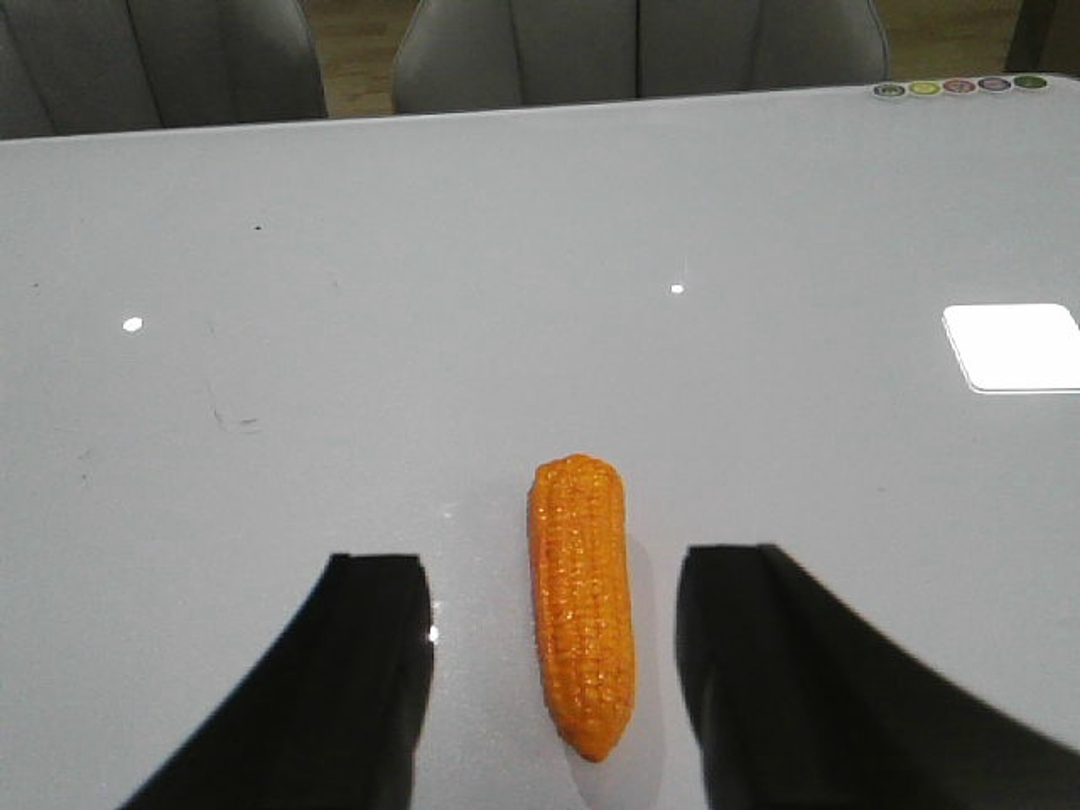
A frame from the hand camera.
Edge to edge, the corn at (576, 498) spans 39 millimeters.
